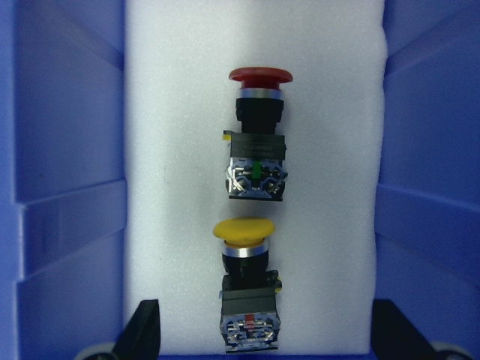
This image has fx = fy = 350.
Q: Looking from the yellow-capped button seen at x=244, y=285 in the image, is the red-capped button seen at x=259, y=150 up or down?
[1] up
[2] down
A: 1
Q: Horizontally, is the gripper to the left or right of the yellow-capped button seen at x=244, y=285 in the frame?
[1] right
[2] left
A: 1
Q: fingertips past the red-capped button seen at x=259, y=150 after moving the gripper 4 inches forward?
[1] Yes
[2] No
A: 1
